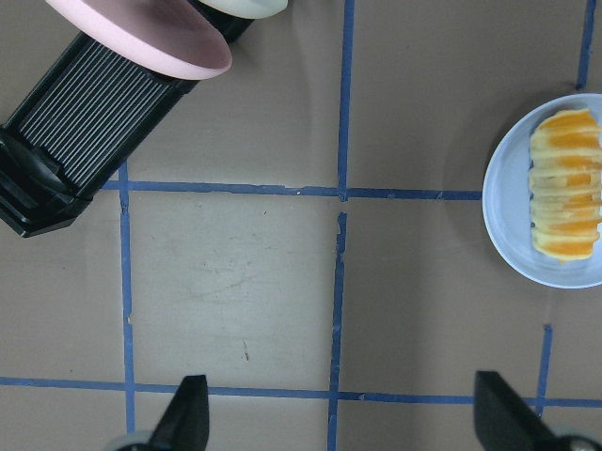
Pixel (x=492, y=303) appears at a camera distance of nineteen inches.
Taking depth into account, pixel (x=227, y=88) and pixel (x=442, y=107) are nine inches apart.
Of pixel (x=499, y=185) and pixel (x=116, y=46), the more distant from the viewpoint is pixel (x=499, y=185).
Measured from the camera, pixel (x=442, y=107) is eighteen inches away.
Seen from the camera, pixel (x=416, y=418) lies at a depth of twenty inches.
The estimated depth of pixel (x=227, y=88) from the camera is eighteen inches.
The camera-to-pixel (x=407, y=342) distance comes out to twenty inches.
